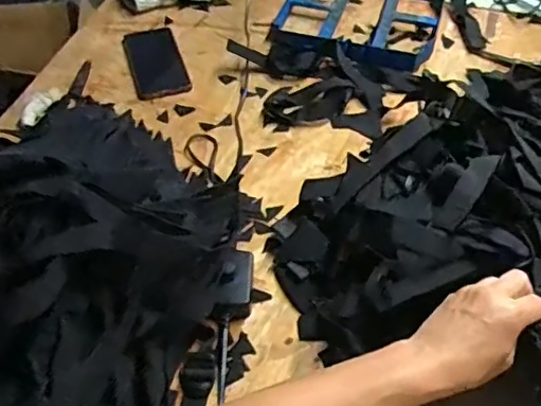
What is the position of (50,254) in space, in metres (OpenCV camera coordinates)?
(-0.174, 0.042, 0.485)

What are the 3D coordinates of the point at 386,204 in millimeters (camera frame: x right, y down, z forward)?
(127, 2, 635)

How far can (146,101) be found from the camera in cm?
90.2

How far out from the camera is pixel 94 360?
0.525 metres

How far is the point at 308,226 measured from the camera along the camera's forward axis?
0.663 metres

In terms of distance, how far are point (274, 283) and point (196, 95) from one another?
36.5 cm

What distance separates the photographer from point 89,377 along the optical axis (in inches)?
20.47

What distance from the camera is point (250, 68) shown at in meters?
0.926

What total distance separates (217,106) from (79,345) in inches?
18.11

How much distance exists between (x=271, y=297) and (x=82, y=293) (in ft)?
0.696

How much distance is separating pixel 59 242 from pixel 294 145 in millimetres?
402

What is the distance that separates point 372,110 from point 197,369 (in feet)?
1.486

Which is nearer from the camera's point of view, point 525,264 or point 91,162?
point 525,264

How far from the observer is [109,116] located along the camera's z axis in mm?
662

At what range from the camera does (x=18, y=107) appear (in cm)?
86.6

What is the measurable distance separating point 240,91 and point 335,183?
0.272 meters

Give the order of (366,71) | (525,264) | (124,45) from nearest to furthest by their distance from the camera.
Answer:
(525,264)
(366,71)
(124,45)

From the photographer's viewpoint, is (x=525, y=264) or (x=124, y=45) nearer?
(x=525, y=264)

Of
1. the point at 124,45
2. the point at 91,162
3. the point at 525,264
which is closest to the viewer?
the point at 525,264

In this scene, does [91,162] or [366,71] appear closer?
[91,162]

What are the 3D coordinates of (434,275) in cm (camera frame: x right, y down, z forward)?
(15.4, 6.7, 54.3)

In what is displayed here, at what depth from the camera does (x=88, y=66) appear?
0.944 meters

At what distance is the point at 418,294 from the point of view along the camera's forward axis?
0.532m
